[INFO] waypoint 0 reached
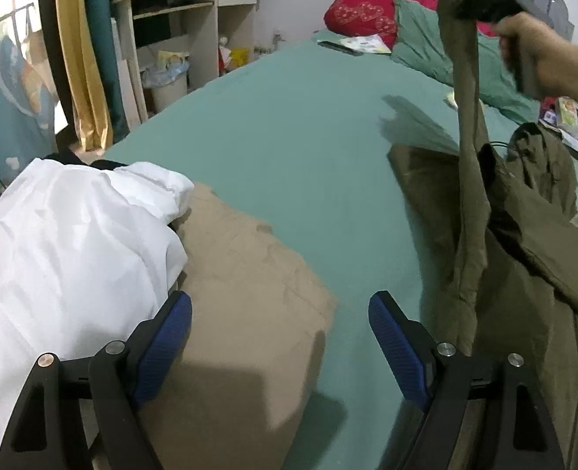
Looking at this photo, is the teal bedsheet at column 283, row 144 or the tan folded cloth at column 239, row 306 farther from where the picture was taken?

The teal bedsheet.

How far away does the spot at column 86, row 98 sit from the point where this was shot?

32.1in.

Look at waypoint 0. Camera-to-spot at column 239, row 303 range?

5.9in.

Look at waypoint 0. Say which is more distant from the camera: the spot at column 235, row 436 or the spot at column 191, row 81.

The spot at column 191, row 81.

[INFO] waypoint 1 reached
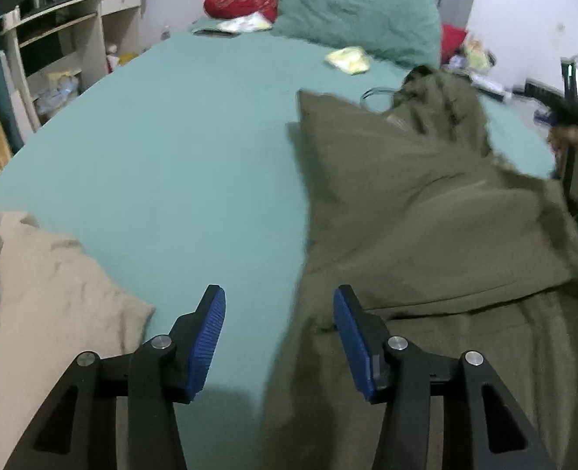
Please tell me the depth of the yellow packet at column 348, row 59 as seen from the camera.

21.8in.

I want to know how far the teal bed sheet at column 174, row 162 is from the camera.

10.9in.

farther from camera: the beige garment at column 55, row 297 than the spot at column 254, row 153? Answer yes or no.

No.

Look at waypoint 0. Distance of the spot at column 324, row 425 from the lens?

6.0in.

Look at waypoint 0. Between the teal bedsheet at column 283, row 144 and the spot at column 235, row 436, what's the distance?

12.7in.

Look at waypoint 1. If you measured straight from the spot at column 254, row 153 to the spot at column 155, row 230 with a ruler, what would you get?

5.8in.

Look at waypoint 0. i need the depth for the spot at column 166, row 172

6.1in.

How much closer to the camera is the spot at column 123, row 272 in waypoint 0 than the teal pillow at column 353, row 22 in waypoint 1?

22.2in.

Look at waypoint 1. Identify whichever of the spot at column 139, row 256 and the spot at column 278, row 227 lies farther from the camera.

The spot at column 278, row 227.

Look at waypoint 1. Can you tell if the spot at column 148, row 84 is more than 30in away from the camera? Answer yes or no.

No.

